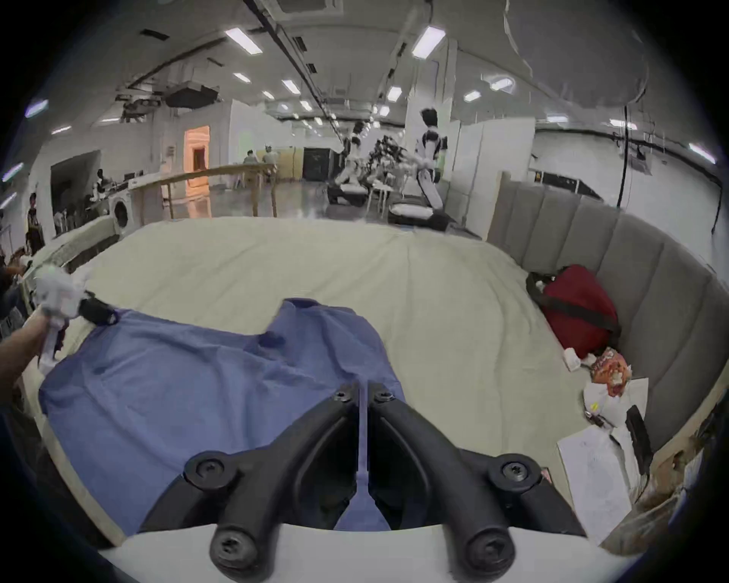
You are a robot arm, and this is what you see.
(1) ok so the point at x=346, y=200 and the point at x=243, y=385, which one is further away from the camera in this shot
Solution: The point at x=346, y=200.
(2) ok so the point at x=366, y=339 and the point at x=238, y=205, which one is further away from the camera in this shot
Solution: The point at x=238, y=205.
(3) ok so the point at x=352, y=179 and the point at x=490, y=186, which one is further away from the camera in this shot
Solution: The point at x=352, y=179.
